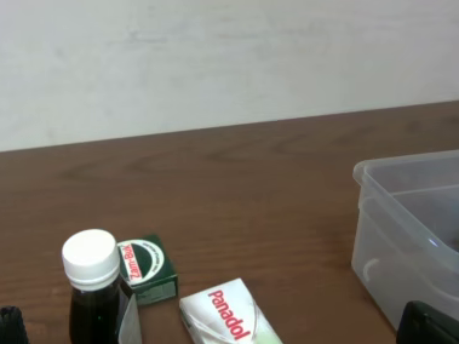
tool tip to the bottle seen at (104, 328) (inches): 6
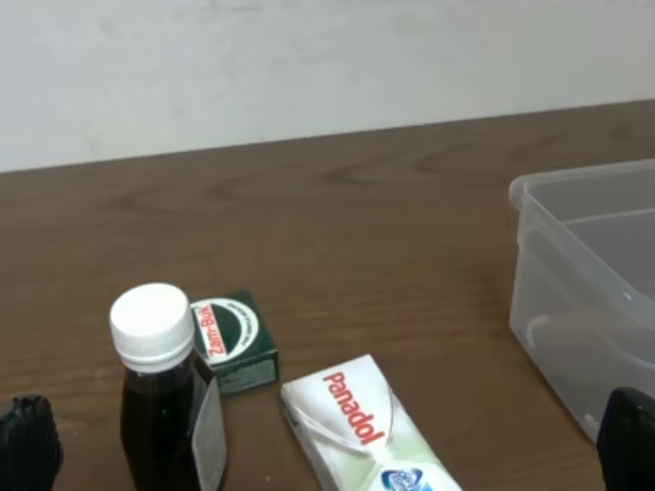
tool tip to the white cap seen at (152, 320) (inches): 5
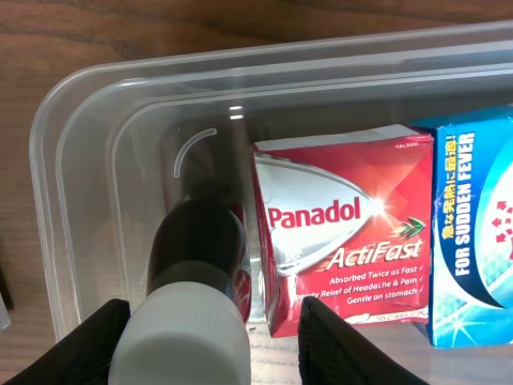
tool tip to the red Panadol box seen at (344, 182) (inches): 3
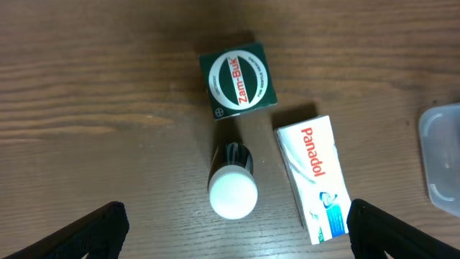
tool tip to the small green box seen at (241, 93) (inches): 6
